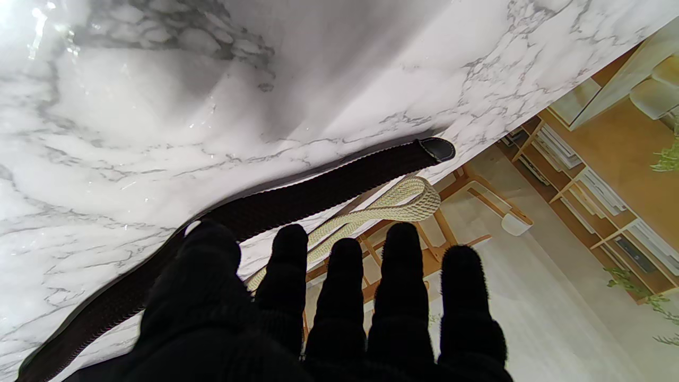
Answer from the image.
I want to know how far the spot at (408, 156) is from the camera. Report lengths in cm. A rough figure will do.
Answer:
26
quick q: the spot at (584, 70) farther from cam than the spot at (376, 277)? Yes or no?
Answer:
no
Can you tell how far the spot at (521, 170) is from the camera? Report lengths in cm. A rough figure will do.
Answer:
63
What's the range from the camera to the spot at (39, 260)? Report lengths in cm. A rough figure will do.
Answer:
16
Can you estimate how far the spot at (376, 277) is from the spot at (39, 260)? Report lengths in cm. A rough figure will do.
Answer:
62
